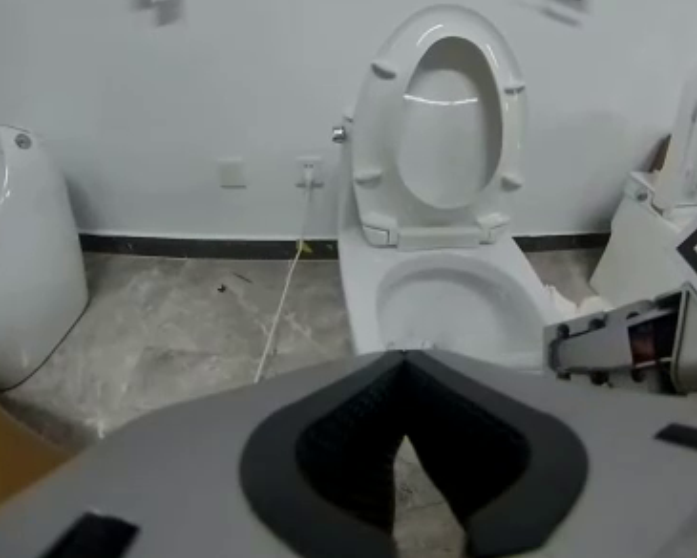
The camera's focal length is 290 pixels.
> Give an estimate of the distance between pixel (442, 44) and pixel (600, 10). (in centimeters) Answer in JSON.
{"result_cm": 73}
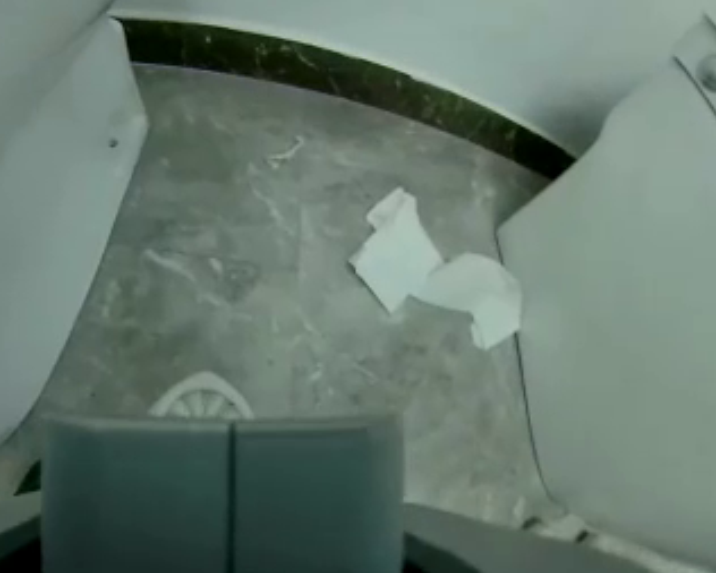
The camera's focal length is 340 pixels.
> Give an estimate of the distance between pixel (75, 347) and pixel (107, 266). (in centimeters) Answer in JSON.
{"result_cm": 11}
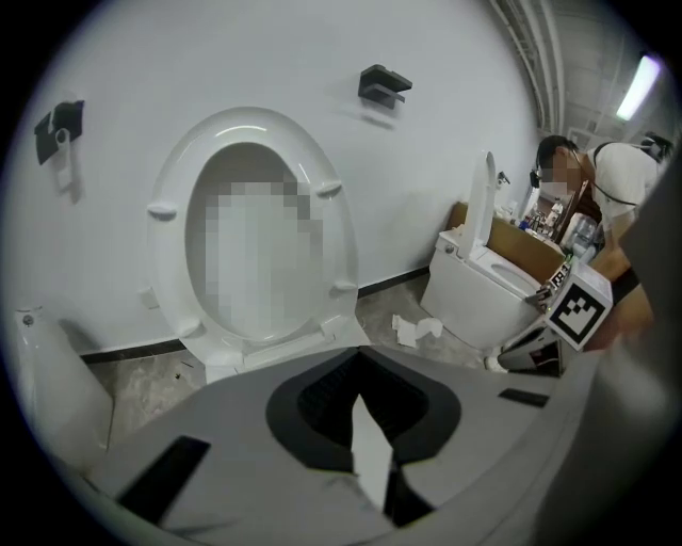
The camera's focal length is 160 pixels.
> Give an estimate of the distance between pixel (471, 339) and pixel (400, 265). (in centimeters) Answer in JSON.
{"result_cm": 63}
